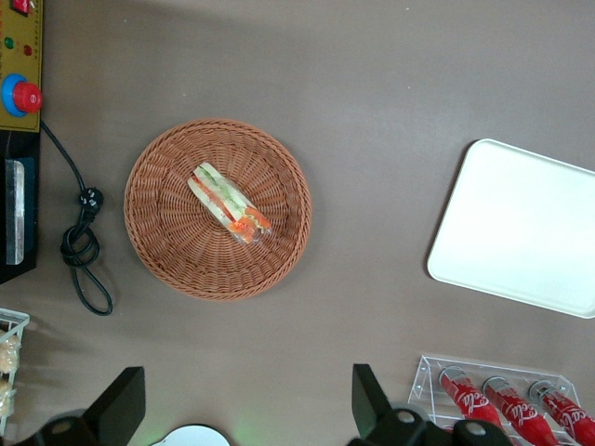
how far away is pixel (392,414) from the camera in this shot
About 107 mm
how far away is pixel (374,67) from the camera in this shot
About 590 mm
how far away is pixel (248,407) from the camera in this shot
About 703 mm
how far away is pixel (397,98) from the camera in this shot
About 602 mm
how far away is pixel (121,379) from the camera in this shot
About 127 mm
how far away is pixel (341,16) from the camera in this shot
About 573 mm
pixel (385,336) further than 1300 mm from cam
No
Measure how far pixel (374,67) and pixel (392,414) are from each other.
About 587 mm
